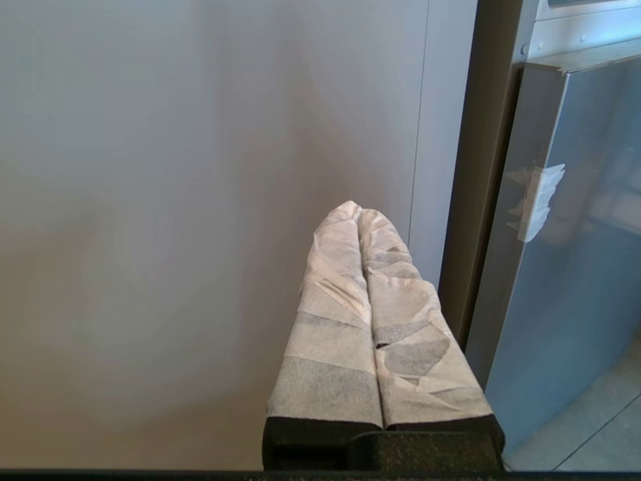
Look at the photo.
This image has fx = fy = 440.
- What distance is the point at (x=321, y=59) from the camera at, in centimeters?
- That's 36.4 centimeters.
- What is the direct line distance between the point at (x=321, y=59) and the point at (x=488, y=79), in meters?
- Just about 0.228 meters.
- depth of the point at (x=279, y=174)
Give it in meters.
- I'd say 0.393 meters.
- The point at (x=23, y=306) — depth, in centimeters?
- Around 32.1 centimeters.
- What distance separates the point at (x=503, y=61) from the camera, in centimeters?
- Somewhere near 47.3 centimeters.
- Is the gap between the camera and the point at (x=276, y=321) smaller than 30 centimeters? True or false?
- false
